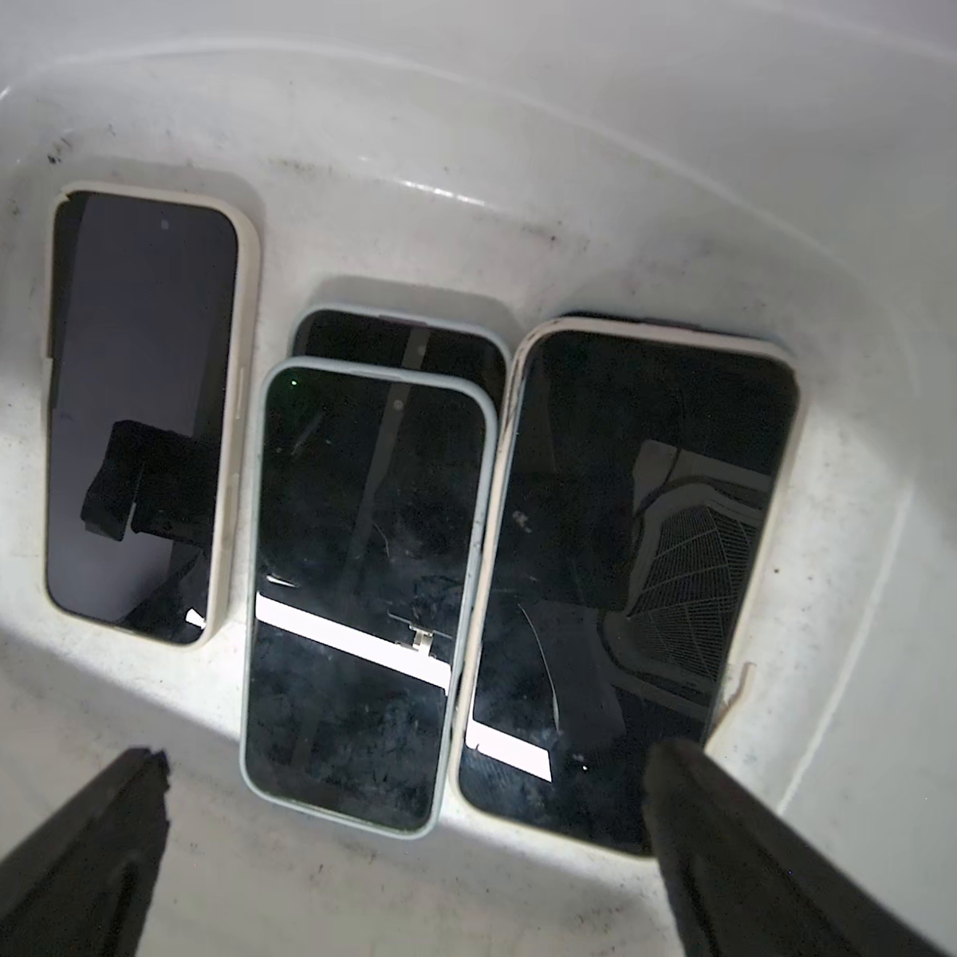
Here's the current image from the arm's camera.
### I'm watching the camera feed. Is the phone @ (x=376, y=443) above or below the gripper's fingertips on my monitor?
Above.

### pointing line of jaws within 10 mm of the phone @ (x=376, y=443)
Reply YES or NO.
NO.

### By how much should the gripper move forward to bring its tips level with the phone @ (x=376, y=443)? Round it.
0.09 m.

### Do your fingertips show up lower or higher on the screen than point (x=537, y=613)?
Lower.

